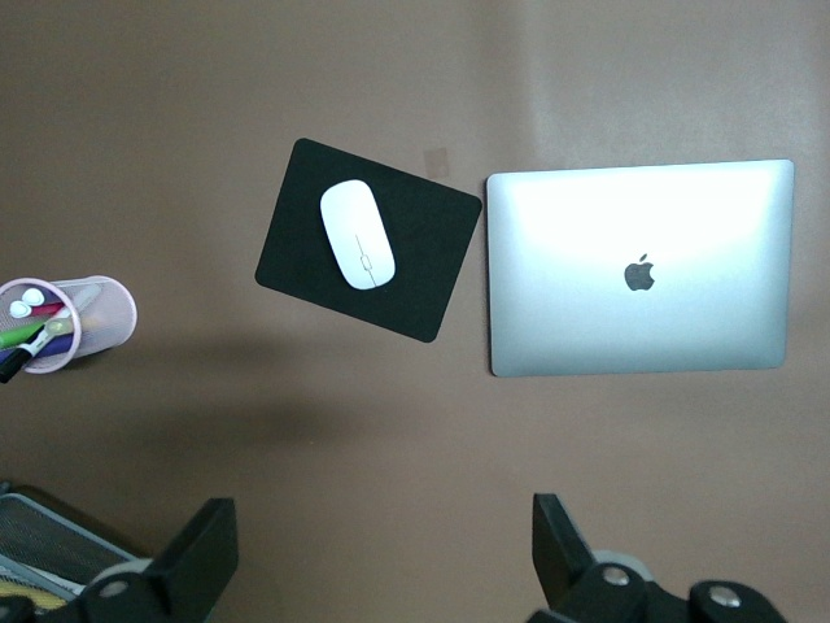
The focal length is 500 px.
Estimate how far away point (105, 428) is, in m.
0.575
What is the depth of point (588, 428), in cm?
54.2
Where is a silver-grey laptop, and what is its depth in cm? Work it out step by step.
Location: (638, 269)
Endpoints: (489, 273), (789, 263)
Size in the image = sqrt((789 - 489)^2 + (273 - 263)^2) = 300 px
True size: about 30.2 cm
Depth = focal length * true size / size in the image = 500 * 30.2 / 300 = 50.3 cm
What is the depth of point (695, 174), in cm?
49.7
